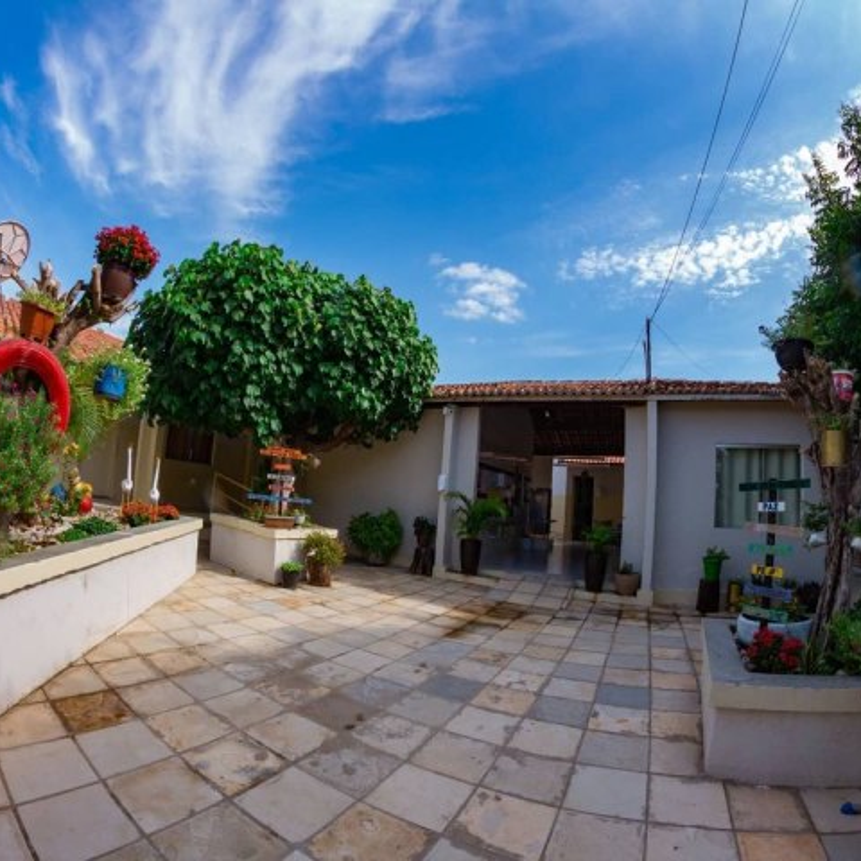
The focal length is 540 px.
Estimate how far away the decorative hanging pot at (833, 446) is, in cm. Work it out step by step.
Opposite edges: (833, 428), (833, 468)
Physical size ≈ 28.3 cm
Apparent size = 468 - 428 = 40 px
Depth = focal length * physical size / apparent size = 540 * 28.3 / 40 = 382.1 cm
